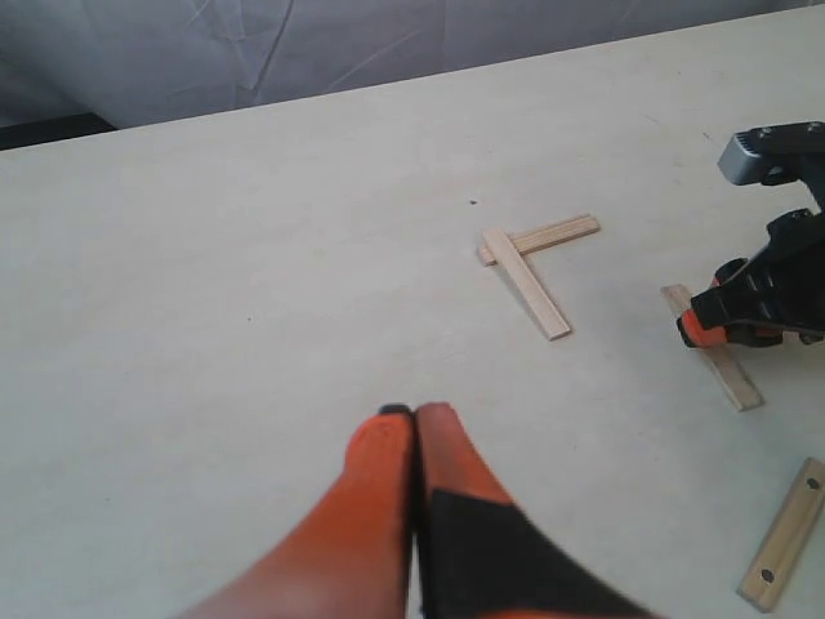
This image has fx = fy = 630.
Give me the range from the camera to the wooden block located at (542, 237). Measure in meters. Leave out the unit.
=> 0.54
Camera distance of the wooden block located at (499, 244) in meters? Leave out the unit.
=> 0.54
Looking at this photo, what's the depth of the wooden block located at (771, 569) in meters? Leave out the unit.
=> 0.38
